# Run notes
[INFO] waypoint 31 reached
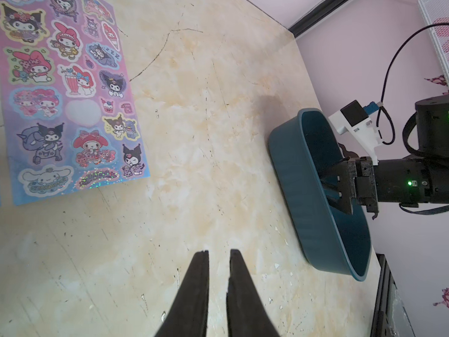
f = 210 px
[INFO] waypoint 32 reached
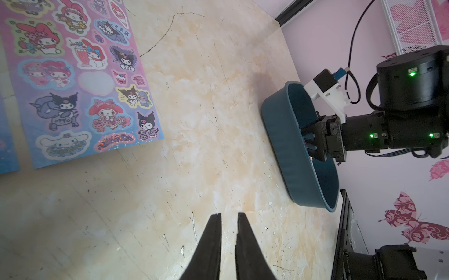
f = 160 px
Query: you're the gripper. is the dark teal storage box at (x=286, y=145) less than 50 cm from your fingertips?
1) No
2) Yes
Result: 2)
